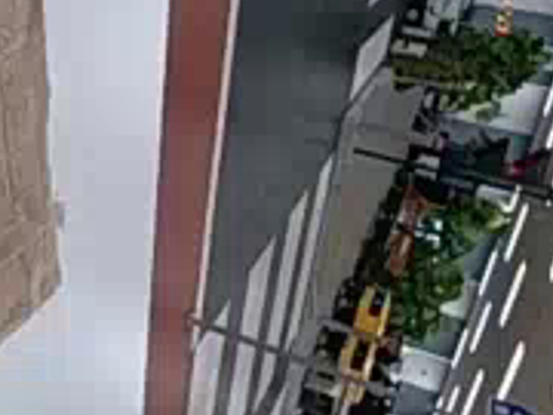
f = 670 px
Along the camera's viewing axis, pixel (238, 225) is 13.9 feet out.
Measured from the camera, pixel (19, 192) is 1.2 feet away.
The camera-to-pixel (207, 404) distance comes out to 15.5 feet.
